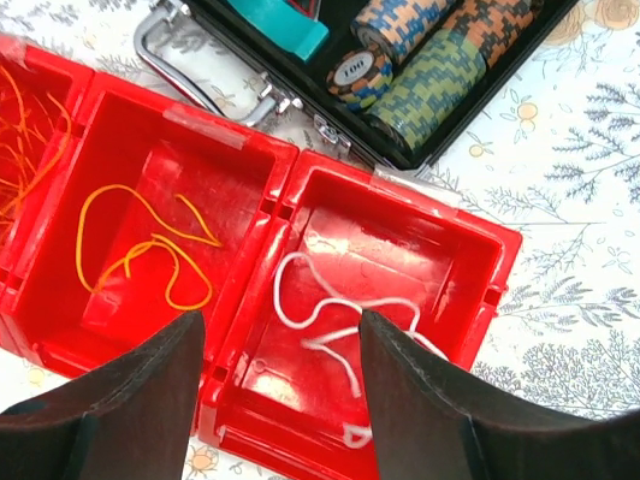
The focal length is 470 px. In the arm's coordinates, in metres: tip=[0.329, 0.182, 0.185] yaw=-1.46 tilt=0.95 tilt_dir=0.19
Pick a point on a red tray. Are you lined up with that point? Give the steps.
Red tray: pixel (278, 404)
Where the gripper would land if lowered vertically: (310, 309)
Offset right in the picture ~ -0.022 m
Offset up in the picture ~ -0.063 m
Picture right, in the arm's axes = (cos(yaw), sin(yaw)) = (cos(-1.46), sin(-1.46)) = (0.111, -0.994)
Picture up, in the arm's axes = (-sin(yaw), cos(yaw)) = (0.994, 0.111)
Move = offset right * picture right + offset up * picture up = -0.022 * (0.111, -0.994) + (-0.063) * (0.994, 0.111) = (-0.065, 0.015) m
New position = tip + move = (0.329, 0.182) + (-0.065, 0.015) = (0.264, 0.197) m
Distance to move = sqrt((-0.065)**2 + 0.015**2) = 0.067 m
Lined up (within 0.02 m)? 0.067 >= 0.02, so no
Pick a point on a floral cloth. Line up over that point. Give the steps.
Floral cloth: pixel (564, 158)
Where the gripper would land if lowered vertically: (310, 309)
Offset right in the picture ~ 0.166 m
Offset up in the picture ~ 0.099 m
Picture right, in the arm's axes = (cos(yaw), sin(yaw)) = (cos(-1.46), sin(-1.46)) = (0.111, -0.994)
Picture up, in the arm's axes = (-sin(yaw), cos(yaw)) = (0.994, 0.111)
Move = offset right * picture right + offset up * picture up = 0.166 * (0.111, -0.994) + 0.099 * (0.994, 0.111) = (0.117, -0.154) m
New position = tip + move = (0.329, 0.182) + (0.117, -0.154) = (0.446, 0.028) m
Distance to move = sqrt(0.117**2 + (-0.154)**2) = 0.193 m
Lined up already (within 0.02 m)? 0.193 >= 0.02, so no
